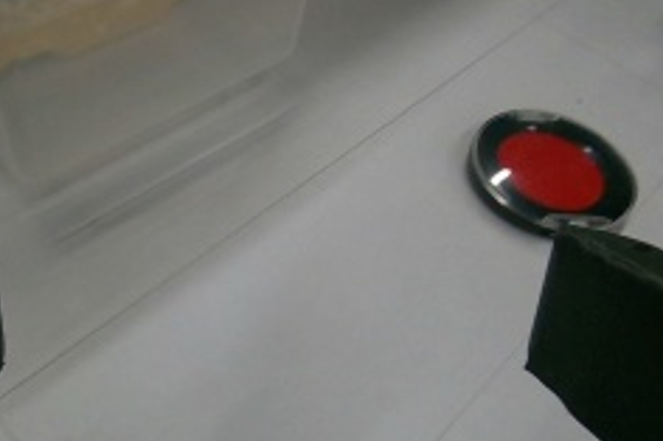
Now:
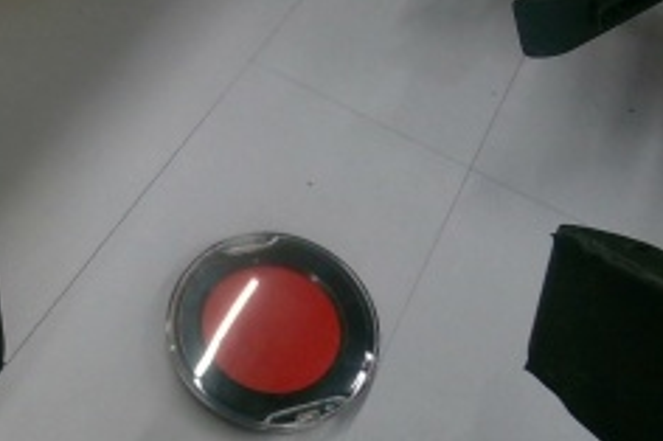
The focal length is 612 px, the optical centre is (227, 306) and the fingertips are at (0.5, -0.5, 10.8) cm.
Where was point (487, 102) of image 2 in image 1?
out of view
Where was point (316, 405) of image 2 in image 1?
[584, 219]
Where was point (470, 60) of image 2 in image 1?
out of view
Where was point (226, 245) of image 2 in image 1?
[516, 114]
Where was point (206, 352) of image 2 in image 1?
[500, 171]
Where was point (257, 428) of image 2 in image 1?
[536, 223]
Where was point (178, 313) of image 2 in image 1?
[478, 146]
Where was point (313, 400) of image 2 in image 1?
[581, 217]
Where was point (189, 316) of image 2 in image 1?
[487, 149]
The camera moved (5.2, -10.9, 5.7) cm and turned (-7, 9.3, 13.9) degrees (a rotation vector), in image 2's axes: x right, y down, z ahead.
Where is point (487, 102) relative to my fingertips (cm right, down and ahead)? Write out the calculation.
Match in image 1: out of view, so can't triangulate
Depth ≈ 24.3 cm
Right of the camera = (x - centre x) · depth / focal length = (487 - 227) · 24.3 / 612 = 10.3 cm
Down from the camera = (y - centre y) · depth / focal length = (102 - 306) · 24.3 / 612 = -8.1 cm
Offset = (right, down, depth) - fingertips = (10.3, -8.1, 24.3) - (0.5, -0.5, 10.8) = (9.8, -7.6, 13.5) cm
Between the fingers? no
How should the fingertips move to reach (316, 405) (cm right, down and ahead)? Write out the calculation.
Match in image 1: (584, 219)
Lens distortion: small
Without the rotation = (584, 219) rotated by (7, -9.3, -13.9) degrees = (433, 82)
Parallax in y = 82 - 405 = -323 px
Pixels from centre = 82 - 306 = -224 px
Depth = (focal length · move down - pixels from centre · move ahead) / parallax = (612 · (-10.9) - (-224) · 5.7) / (-323) = (-6670.8 - (-1276.8)) / (-323) = -5394 / (-323) = 16.7 cm
Right of the camera = (x - centre x) · depth / focal length = (316 - 227) · 16.7 / 612 = 2.4 cm
Down from the camera = (y - centre y) · depth / focal length = (405 - 306) · 16.7 / 612 = 2.7 cm
Offset = (right, down, depth) - fingertips = (2.4, 2.7, 16.7) - (0.5, -0.5, 10.8) = (1.9, 3.2, 5.9) cm
Between the fingers? no
